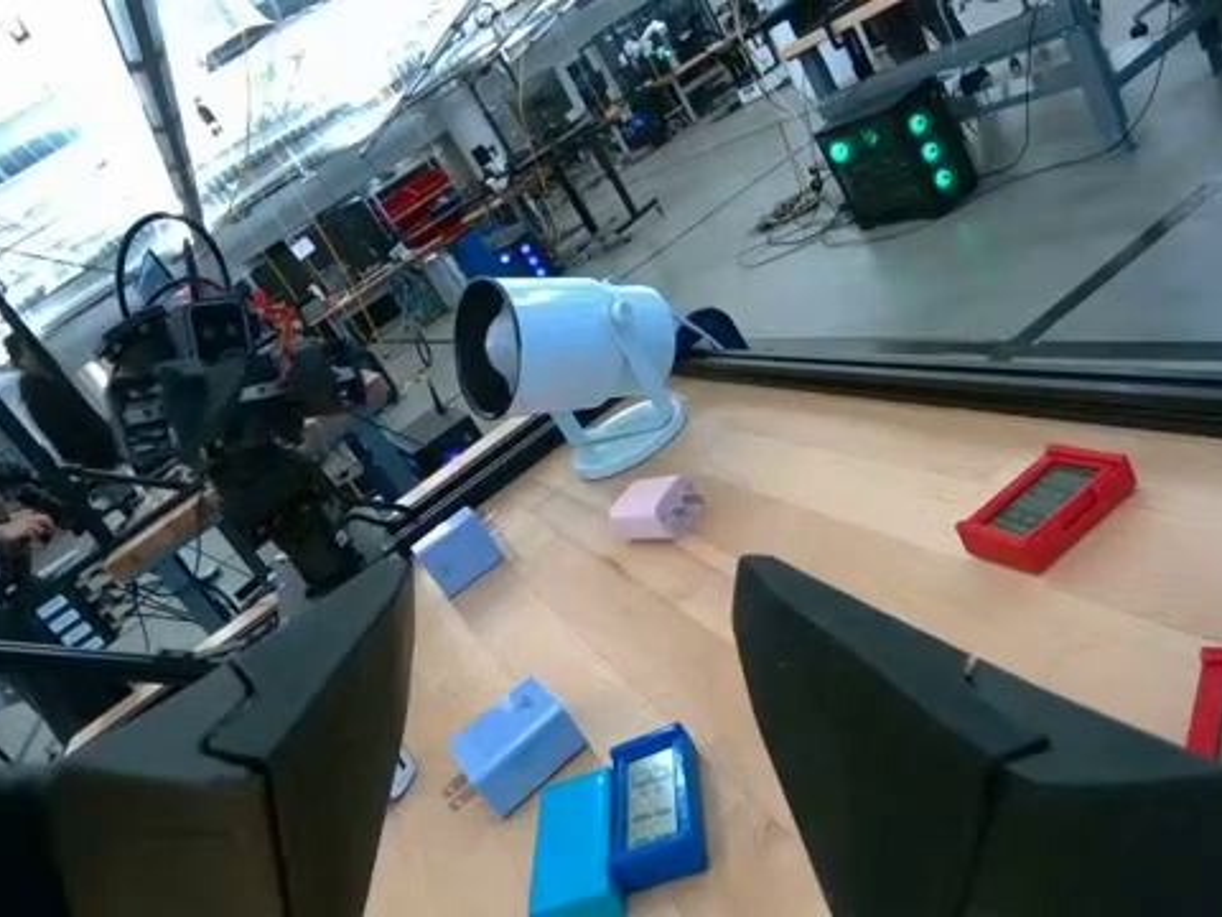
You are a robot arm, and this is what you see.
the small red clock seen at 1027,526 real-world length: 0.07 m
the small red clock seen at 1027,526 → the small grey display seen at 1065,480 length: 0.03 m
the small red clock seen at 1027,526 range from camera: 0.34 m
